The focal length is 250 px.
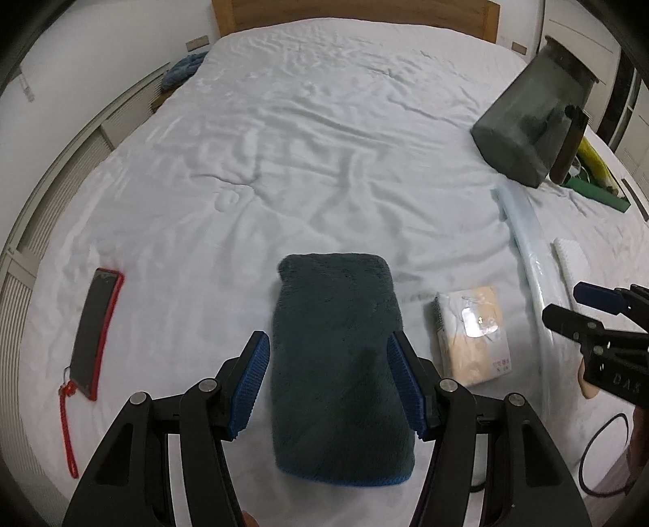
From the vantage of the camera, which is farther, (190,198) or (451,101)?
(451,101)

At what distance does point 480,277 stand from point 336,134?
0.251 m

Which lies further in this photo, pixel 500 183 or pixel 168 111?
pixel 168 111

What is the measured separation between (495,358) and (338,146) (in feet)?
0.933

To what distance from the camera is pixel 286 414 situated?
0.130 m

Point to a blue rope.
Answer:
[183,69]

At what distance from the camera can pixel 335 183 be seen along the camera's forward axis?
9.90 inches

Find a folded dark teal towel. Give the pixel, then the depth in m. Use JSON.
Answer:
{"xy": [339, 357], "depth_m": 0.142}

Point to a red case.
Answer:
[95,330]

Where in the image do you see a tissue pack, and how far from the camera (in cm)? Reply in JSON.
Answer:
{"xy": [473, 335], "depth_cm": 16.1}

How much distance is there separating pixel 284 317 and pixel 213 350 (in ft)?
0.244

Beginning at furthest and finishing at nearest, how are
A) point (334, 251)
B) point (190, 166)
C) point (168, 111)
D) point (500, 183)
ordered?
point (168, 111) → point (190, 166) → point (500, 183) → point (334, 251)

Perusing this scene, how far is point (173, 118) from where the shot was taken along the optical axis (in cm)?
42.8

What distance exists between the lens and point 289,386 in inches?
5.41

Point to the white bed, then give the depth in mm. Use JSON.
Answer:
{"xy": [304, 162], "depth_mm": 273}

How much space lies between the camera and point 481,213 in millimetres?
224

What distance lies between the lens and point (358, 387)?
5.18 inches

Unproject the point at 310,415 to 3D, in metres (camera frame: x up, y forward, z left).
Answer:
(-0.081, 0.127, 0.009)

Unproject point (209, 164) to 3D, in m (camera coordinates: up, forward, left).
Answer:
(0.148, 0.292, 0.158)

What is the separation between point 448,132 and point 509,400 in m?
0.378

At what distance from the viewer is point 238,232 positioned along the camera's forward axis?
0.228 meters

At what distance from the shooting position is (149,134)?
40.6 centimetres
